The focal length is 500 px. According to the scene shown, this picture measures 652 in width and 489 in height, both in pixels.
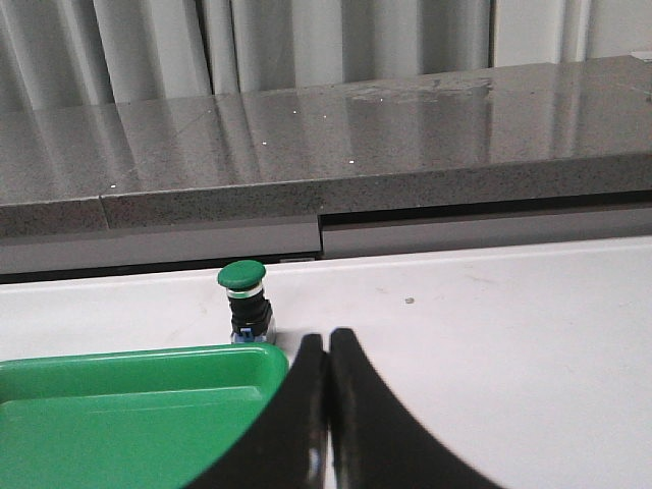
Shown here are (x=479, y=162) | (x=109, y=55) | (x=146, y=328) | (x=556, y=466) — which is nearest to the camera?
(x=556, y=466)

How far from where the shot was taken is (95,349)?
455 millimetres

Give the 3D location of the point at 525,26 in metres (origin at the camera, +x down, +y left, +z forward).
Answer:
(-0.426, -0.402, 1.035)

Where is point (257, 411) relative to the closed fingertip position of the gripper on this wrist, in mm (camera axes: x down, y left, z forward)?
(98, 54, 250)

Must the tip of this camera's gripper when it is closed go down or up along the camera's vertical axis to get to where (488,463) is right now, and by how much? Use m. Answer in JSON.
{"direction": "down", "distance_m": 0.108}

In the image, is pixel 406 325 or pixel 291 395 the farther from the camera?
pixel 406 325

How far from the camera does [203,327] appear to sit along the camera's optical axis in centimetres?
47.0

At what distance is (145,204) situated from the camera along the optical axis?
0.536m

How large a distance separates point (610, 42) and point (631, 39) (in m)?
0.040

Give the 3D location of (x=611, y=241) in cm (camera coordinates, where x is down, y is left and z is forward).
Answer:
(0.9, -30.0, 53.6)

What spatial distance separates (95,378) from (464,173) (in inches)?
15.16

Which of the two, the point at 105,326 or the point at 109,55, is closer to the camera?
the point at 105,326

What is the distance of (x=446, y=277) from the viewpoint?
0.506 meters

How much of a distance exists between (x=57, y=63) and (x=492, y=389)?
3.899ft

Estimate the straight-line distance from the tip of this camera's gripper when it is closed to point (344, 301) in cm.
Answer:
37.2

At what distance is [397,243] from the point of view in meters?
0.561

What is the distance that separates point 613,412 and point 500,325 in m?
0.111

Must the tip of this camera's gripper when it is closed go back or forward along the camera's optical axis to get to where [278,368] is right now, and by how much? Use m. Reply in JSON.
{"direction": "forward", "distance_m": 0.257}

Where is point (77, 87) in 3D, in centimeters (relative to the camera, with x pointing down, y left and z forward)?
(-34.3, 58.9, 117.7)

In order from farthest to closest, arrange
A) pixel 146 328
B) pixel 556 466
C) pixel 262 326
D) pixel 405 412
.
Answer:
pixel 146 328 → pixel 262 326 → pixel 556 466 → pixel 405 412

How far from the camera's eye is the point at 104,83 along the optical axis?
1.153 m

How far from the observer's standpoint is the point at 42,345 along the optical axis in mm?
468

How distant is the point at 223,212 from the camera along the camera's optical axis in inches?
21.17

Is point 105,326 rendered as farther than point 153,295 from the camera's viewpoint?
No

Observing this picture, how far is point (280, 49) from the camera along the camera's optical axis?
110.1 cm

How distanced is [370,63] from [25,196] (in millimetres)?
768

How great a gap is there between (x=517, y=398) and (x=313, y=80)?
2.983 feet
